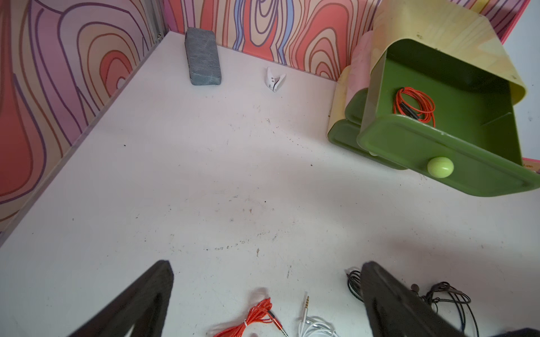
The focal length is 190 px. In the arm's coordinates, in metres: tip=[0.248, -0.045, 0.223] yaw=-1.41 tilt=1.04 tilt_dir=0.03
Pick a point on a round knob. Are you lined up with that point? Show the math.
Round knob: at (439, 165)
Where the gripper would land if lowered straight down: (239, 284)
Gap right in the picture ~ 0.210 m
Gap up in the picture ~ 0.108 m
Picture right, in the arm's axes = (cos(yaw), sin(yaw)) = (cos(-1.41), sin(-1.41)) = (0.160, -0.987)
Picture up, in the arm's axes = (-sin(yaw), cos(yaw)) = (0.987, 0.160)
Move = gap right * picture right + gap up * picture up = 0.210 * (0.160, -0.987) + 0.108 * (0.987, 0.160) = (0.140, -0.190) m
Target = tip + move = (0.248, -0.045) + (0.140, -0.190) = (0.388, -0.235) m
Distance to move = sqrt(0.140**2 + (-0.190)**2) = 0.236 m
Lined up (within 0.02 m)? 0.236 >= 0.02, so no
